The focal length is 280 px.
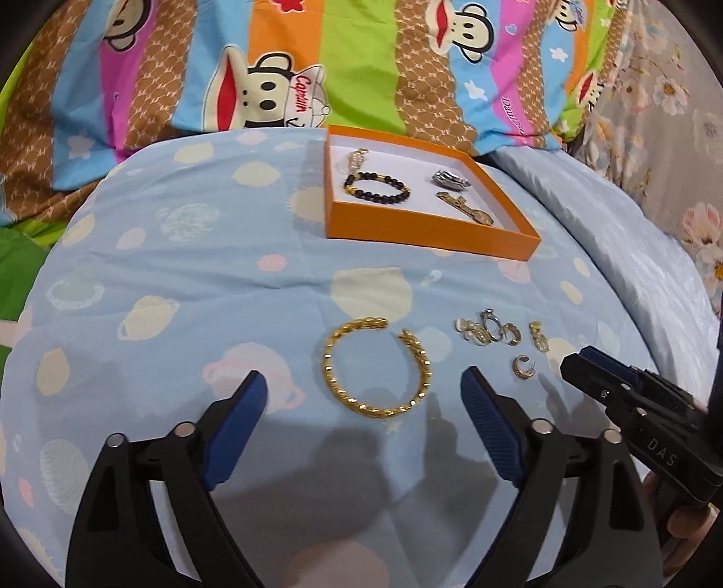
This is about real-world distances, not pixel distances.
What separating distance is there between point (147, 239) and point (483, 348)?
262 mm

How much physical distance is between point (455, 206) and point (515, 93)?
0.585 meters

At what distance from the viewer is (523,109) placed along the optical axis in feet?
1.741

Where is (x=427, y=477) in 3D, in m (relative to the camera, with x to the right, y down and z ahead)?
(0.033, 0.090, 0.113)

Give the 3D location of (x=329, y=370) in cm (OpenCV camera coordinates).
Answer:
(-1.6, 4.0, 14.1)

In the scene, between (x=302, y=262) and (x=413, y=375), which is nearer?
(x=413, y=375)

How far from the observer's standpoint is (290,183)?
0.250 metres

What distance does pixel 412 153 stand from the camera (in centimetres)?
35.7

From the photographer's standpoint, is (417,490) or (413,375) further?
(413,375)

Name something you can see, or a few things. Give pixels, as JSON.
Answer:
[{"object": "twisted gold open bangle", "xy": [377, 367]}]

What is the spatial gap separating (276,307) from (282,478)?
96mm

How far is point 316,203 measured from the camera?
0.773 ft

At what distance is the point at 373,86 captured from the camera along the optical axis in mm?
399

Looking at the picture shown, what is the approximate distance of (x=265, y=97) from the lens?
0.338 m

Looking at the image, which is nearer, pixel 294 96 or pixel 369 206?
pixel 369 206

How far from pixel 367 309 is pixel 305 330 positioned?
0.137 ft

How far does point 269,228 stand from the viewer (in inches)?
8.00

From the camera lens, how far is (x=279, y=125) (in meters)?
0.371
